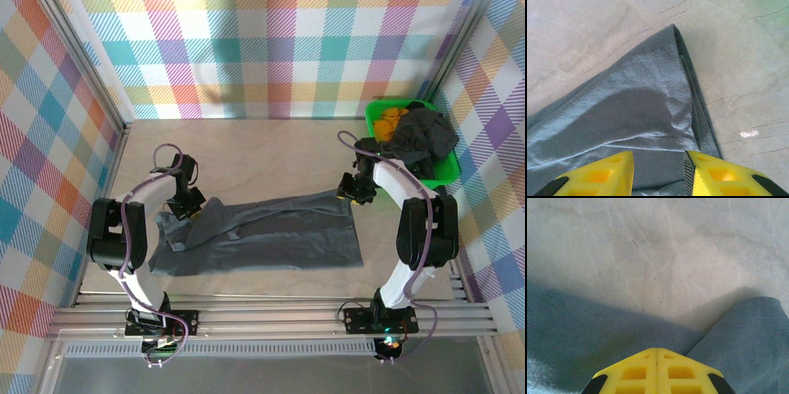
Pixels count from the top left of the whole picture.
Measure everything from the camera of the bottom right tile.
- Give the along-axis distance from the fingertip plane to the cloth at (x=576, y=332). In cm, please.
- 0.7 cm.
